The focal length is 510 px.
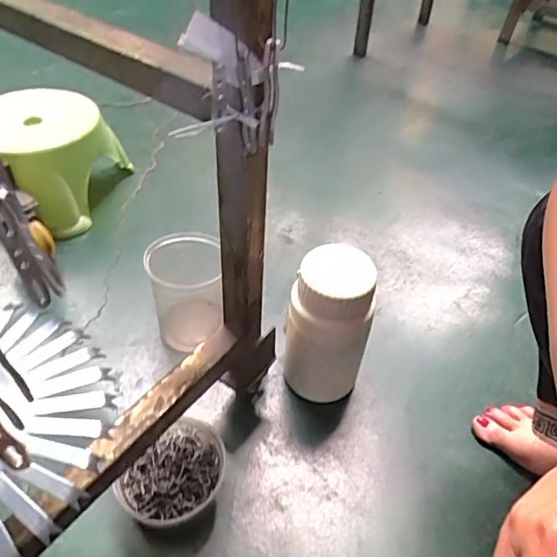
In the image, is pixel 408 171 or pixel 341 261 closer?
pixel 341 261

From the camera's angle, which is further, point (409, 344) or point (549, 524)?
point (409, 344)

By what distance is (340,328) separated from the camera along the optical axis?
561 mm

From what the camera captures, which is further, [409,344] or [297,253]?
[297,253]

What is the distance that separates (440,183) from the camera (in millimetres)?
1025

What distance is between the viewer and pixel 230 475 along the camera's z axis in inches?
23.47

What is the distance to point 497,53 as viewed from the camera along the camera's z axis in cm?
144.3

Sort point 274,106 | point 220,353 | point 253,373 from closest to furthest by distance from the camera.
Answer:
point 274,106 < point 220,353 < point 253,373

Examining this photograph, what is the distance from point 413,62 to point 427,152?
0.45m

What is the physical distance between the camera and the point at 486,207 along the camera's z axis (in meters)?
0.98

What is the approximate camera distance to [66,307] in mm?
767

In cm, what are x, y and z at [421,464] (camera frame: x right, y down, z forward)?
(16.8, 21.9, 60.4)

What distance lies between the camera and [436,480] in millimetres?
589

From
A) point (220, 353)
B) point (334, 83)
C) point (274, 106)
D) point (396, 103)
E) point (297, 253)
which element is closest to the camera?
point (274, 106)

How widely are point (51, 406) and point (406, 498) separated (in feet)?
1.35

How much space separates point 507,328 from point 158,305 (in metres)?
0.52

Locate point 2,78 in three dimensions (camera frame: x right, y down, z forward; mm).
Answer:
(-462, -335, 857)

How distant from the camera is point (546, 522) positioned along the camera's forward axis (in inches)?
7.28

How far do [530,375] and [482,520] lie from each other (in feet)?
0.79

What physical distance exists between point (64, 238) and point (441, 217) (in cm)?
66.7

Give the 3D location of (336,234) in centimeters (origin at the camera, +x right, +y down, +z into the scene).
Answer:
(10.1, -7.8, 89.7)

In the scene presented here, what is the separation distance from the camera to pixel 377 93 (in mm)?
1292

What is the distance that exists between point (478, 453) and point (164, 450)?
0.37 meters
